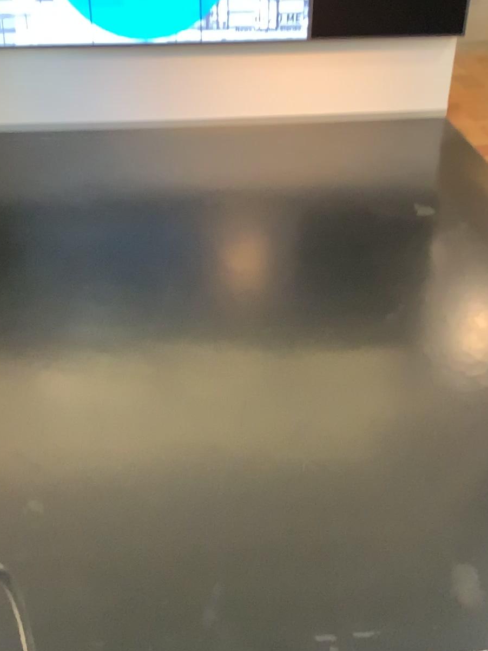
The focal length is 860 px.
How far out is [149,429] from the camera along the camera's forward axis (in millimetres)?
4782

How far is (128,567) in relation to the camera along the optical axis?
395 centimetres

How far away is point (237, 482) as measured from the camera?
445cm

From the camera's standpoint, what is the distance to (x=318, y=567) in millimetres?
3970

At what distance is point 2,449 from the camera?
4.59 m

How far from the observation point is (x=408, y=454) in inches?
182

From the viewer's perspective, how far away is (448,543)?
13.5ft

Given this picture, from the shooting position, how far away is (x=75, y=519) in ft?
13.7
